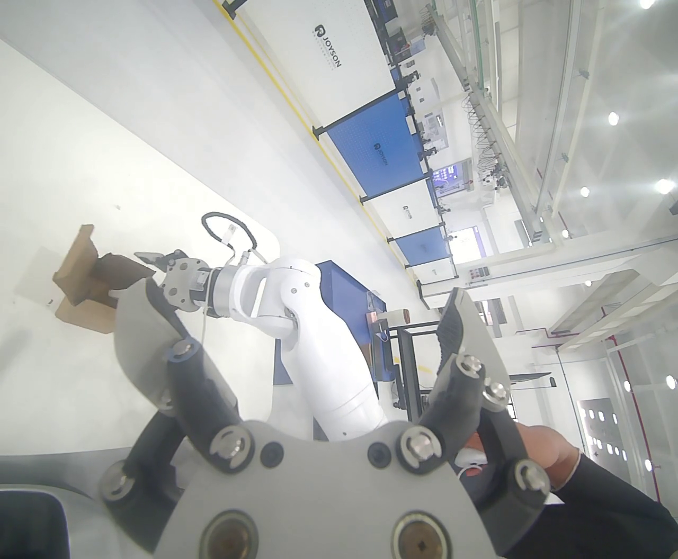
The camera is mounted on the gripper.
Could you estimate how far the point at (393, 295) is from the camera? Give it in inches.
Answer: about 187.9 inches
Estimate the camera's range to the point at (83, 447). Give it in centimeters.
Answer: about 34.8 centimeters
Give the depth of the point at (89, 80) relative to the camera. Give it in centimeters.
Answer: about 105.7 centimeters
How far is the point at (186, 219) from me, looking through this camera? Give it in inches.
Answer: about 23.7 inches
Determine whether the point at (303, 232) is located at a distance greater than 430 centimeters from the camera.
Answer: no
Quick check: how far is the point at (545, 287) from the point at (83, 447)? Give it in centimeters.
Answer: about 722.3 centimeters
